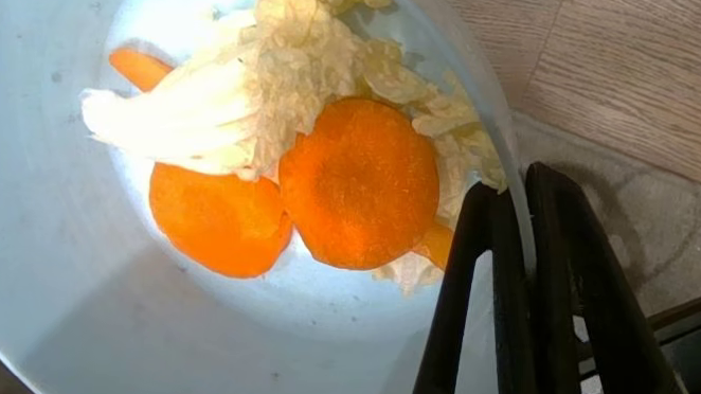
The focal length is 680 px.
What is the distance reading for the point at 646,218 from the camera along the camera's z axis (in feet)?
2.381

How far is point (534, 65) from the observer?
0.705 m

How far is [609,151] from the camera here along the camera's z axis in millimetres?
714

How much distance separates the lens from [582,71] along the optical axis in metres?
0.695

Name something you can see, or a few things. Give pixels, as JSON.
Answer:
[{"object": "pale blue dish", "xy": [52, 278]}]

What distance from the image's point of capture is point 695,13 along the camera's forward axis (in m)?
0.644

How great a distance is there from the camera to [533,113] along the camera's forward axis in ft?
2.376

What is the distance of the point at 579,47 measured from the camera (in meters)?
0.687

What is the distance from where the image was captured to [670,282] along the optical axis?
2.421 feet
